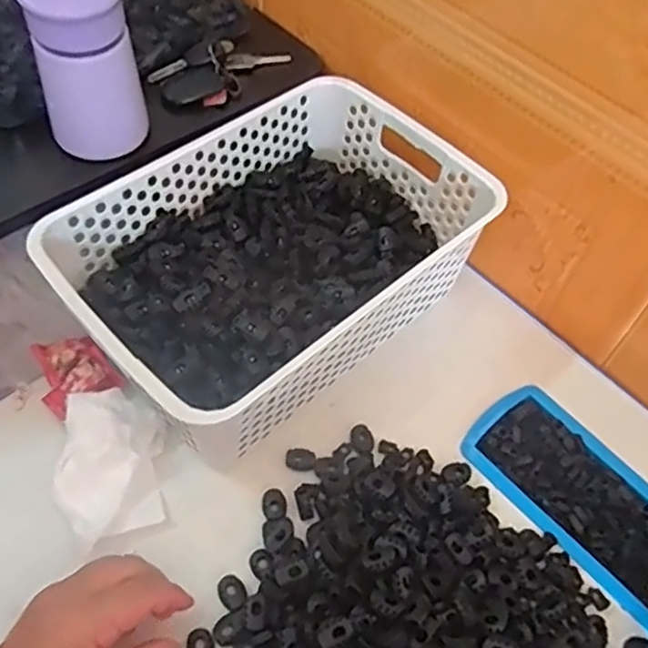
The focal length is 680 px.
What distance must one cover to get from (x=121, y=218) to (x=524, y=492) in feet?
1.213

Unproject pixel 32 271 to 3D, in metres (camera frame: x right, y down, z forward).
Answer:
(-0.235, -0.042, 0.551)

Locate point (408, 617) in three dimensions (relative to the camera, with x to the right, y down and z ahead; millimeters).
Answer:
(49, 170, 395)

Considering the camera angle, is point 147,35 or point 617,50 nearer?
point 617,50

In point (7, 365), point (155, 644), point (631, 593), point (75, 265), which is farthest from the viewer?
point (7, 365)

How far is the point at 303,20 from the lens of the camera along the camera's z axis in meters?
0.647

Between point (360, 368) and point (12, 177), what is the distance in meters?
0.314

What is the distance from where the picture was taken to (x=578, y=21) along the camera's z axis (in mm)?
439

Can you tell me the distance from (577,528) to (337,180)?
337 mm

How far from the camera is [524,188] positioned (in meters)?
0.544

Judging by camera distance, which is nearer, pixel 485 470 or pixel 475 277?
pixel 485 470

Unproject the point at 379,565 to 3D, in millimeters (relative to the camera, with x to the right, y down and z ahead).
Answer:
(34, 150, 423)

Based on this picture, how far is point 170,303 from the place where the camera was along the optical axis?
0.492 metres

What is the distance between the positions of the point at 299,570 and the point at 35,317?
305 mm

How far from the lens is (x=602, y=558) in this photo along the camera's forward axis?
1.595 ft

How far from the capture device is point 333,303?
520 millimetres

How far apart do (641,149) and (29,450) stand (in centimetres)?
47.6

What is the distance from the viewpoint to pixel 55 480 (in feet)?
1.571

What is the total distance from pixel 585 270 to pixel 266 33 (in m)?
0.379

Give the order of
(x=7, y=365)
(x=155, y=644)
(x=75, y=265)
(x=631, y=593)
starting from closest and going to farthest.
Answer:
(x=155, y=644), (x=631, y=593), (x=75, y=265), (x=7, y=365)

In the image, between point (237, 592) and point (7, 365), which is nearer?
point (237, 592)

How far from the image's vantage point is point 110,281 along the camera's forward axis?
0.525 meters

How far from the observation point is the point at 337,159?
2.120 ft
